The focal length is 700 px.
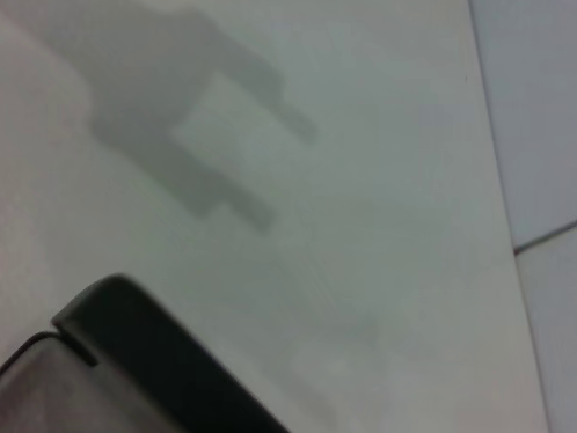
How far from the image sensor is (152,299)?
0.255 meters

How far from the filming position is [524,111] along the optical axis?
1.383 ft

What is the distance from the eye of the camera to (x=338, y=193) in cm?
34.2

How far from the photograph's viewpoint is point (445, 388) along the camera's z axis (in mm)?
328

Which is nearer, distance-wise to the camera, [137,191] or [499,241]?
[137,191]

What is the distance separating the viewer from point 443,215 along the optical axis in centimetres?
38.4

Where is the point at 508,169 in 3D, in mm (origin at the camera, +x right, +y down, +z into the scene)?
(130, -28, 420)

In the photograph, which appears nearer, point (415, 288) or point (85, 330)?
point (85, 330)

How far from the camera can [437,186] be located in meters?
0.392

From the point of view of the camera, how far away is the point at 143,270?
260 mm

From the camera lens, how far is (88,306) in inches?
9.41

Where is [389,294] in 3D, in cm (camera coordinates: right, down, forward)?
(4.8, 3.7, 33.3)

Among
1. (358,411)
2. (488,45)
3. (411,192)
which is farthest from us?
(488,45)

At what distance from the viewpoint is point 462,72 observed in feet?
1.512

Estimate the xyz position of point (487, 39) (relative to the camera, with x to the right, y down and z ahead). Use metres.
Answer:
(0.129, -0.114, 0.463)

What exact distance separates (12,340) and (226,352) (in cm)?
7.8

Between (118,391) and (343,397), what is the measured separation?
0.099 meters

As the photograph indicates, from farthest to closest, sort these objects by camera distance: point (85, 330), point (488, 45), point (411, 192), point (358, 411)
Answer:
point (488, 45) → point (411, 192) → point (358, 411) → point (85, 330)

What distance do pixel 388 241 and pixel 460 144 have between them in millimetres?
107

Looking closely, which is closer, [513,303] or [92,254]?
[92,254]

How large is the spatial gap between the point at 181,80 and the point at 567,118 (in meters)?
0.218

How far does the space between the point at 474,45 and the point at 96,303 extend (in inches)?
13.08

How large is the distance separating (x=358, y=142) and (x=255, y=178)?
0.253 feet
